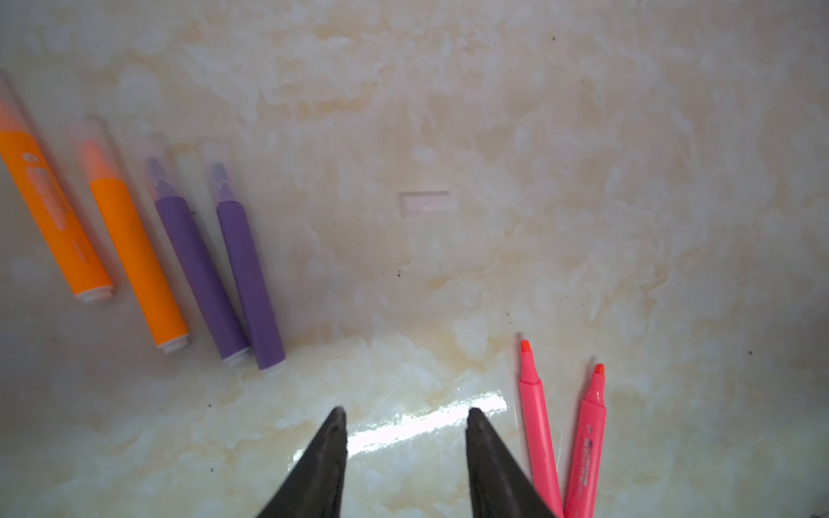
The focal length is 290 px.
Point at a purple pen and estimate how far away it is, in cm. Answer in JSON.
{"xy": [246, 266], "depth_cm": 17.1}
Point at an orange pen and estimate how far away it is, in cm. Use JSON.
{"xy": [142, 268], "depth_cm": 16.1}
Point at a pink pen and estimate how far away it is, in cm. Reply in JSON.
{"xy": [591, 412], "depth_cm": 20.2}
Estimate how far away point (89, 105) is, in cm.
17.4
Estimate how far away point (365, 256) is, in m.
0.19
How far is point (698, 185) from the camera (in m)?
0.24
